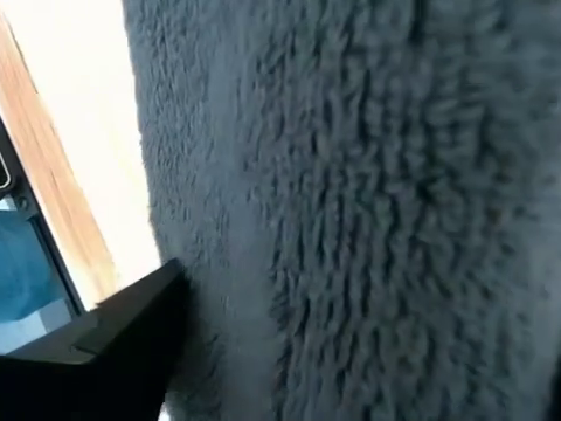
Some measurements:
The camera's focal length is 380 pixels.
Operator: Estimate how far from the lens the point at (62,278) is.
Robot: 24.8 centimeters
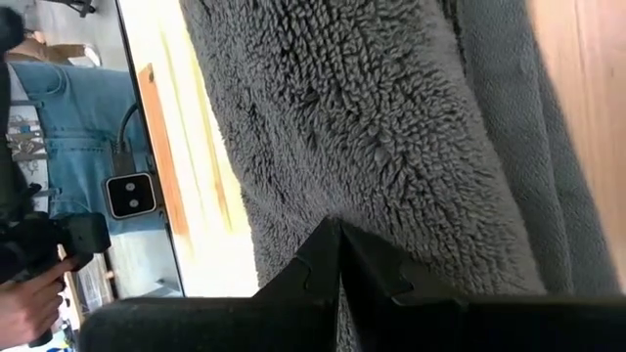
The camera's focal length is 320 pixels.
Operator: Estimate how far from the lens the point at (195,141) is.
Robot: 28.2 centimeters
